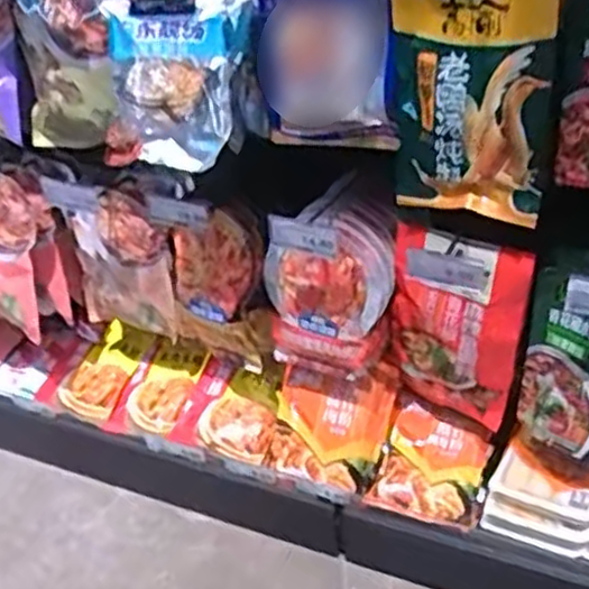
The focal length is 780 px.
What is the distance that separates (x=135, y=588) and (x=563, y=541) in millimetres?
673

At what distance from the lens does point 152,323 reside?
1336 mm

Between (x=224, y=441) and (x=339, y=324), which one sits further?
(x=224, y=441)

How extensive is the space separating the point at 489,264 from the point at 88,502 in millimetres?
877

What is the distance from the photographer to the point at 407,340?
1171 millimetres

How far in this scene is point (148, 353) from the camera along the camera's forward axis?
1.527 m

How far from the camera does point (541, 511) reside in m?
1.079

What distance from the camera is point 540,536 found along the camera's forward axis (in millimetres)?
1086

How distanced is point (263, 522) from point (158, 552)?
179mm

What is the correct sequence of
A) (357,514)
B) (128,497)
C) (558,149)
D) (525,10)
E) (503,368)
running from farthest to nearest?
(128,497) > (357,514) > (503,368) > (558,149) > (525,10)

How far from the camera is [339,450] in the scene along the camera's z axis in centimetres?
123.5

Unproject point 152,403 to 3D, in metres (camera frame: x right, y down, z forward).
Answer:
(-0.254, 0.195, 1.422)

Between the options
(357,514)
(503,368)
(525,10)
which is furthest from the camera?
(357,514)

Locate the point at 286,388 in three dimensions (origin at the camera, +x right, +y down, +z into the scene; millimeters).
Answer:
(-12, 157, 1306)

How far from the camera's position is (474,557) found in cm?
114.2

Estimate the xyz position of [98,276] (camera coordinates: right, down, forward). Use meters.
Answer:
(-0.326, -0.030, 1.328)

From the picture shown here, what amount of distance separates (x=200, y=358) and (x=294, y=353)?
1.051 ft

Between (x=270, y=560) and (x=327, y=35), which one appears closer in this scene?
(x=327, y=35)

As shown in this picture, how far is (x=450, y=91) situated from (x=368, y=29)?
0.418 ft

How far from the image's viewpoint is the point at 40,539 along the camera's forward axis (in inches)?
54.73

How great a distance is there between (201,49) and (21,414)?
0.839 m

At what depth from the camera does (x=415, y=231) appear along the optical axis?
1.075 m

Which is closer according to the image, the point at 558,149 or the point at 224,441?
the point at 558,149
